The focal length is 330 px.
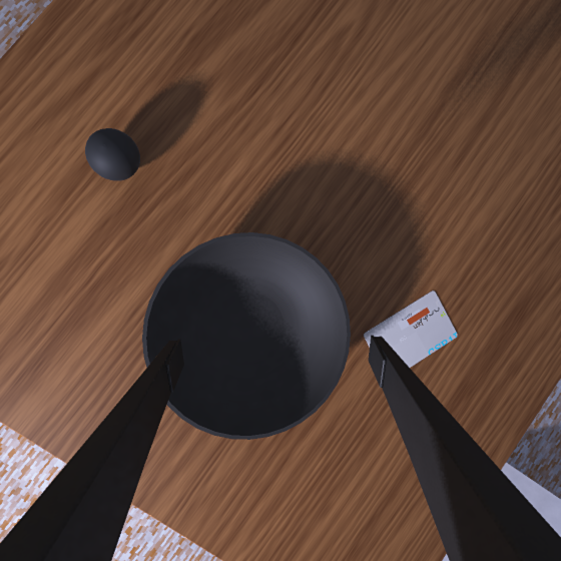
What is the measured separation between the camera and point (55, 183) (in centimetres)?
27.8

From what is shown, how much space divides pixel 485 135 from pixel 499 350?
0.22 metres

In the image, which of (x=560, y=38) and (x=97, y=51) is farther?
(x=560, y=38)

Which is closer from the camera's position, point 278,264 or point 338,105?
point 278,264

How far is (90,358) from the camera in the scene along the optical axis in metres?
0.28

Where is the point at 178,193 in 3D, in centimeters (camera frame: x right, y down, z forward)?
(-9.1, -7.7, 29.2)

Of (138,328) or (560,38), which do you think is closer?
(138,328)

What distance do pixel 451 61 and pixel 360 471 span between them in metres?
0.42

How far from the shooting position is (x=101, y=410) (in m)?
0.28

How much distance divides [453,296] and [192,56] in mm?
335

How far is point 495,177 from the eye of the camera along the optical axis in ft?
1.10

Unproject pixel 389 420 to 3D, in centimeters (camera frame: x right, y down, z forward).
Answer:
(10.7, 13.8, 32.2)

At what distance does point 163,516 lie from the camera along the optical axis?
0.29 meters

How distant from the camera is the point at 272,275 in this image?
29.5cm

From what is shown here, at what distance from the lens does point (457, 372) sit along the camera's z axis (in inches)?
13.08

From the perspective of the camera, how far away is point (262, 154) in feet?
0.99

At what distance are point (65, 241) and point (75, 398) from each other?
134 millimetres
